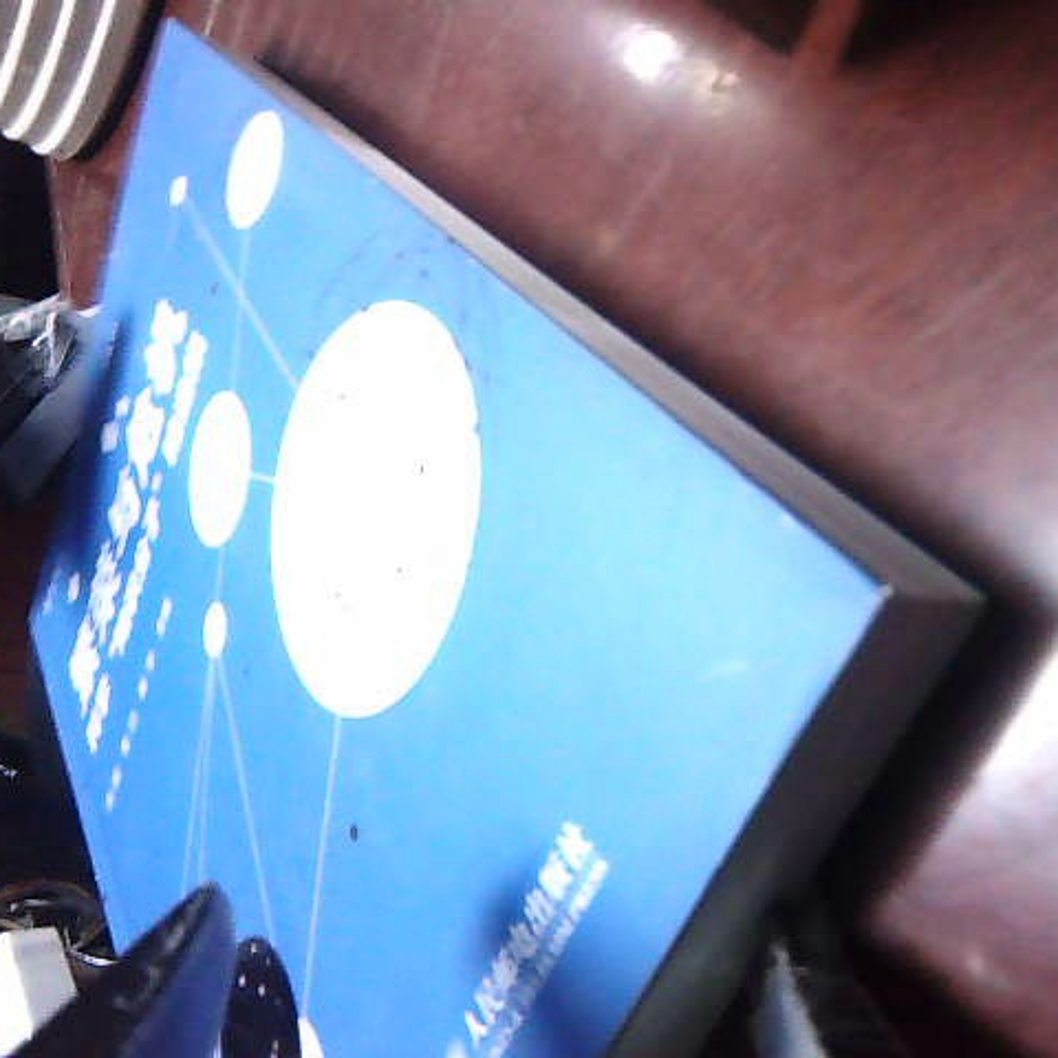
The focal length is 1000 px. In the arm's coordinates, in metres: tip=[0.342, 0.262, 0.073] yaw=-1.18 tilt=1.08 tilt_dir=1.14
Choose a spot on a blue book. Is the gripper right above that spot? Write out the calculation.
Blue book: pixel (455, 644)
Going straight down, the gripper lands at: (537, 908)
Error right in the image ≈ -0.017 m
Error up in the image ≈ 0.027 m
Image right, in the arm's axes = (cos(yaw), sin(yaw)) = (cos(-1.18), sin(-1.18)) = (0.381, -0.925)
Image up, in the arm's axes = (-sin(yaw), cos(yaw)) = (0.925, 0.381)
Move = error right × image right + error up × image up = -0.017 × (0.381, -0.925) + 0.027 × (0.925, 0.381) = (0.018, 0.026) m
New position = tip + move = (0.342, 0.262) + (0.018, 0.026) = (0.360, 0.288) m
Distance to move = √(0.018² + 0.026²) = 0.032 m
Lined up (within 0.02 m)? 0.032 ≥ 0.02, so no
